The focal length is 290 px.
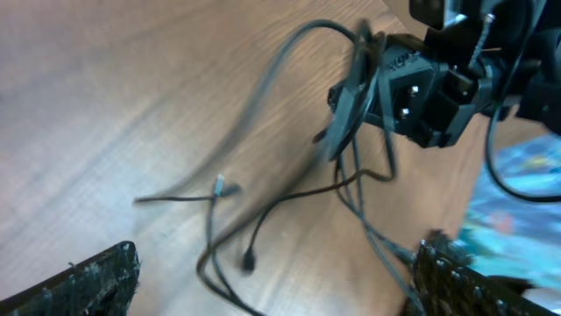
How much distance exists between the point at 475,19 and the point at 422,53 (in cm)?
4.0

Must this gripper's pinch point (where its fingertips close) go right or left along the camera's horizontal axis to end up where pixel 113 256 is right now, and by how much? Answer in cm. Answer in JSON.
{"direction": "left", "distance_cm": 4.7}

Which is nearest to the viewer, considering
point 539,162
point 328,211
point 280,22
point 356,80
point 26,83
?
point 356,80

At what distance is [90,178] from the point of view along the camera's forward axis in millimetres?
324

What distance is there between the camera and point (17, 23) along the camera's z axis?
34.1 centimetres

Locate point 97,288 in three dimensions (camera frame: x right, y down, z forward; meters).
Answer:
(-0.048, 0.034, 0.074)

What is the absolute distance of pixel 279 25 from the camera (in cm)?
52.9

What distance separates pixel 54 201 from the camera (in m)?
0.303

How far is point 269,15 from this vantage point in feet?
1.727

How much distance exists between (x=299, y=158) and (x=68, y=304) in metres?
0.402

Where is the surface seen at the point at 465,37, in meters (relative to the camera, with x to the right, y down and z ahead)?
(0.138, -0.091, 0.212)

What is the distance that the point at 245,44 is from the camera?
481mm

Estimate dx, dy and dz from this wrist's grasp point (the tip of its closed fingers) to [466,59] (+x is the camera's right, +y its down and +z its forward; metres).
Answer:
(0.143, -0.110, 0.121)

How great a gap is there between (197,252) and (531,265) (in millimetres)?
1213

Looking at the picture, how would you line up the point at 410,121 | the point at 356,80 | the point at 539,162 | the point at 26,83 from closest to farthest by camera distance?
the point at 356,80 < the point at 410,121 < the point at 26,83 < the point at 539,162

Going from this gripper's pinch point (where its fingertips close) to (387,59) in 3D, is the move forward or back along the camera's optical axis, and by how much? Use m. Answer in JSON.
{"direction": "forward", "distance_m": 0.137}

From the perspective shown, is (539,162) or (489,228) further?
(489,228)

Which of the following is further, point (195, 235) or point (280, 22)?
point (280, 22)

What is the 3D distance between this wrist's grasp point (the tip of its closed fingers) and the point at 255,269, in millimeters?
302

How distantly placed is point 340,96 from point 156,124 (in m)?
0.263

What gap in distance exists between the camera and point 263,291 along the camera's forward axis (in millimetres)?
370

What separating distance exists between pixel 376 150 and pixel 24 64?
1.750 ft

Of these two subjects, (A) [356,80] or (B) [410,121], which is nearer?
(A) [356,80]

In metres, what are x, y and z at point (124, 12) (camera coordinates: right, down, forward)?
(-0.225, -0.208, 0.403)

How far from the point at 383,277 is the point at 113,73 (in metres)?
0.499

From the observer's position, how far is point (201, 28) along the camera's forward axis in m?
0.452

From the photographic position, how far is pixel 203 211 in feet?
1.206
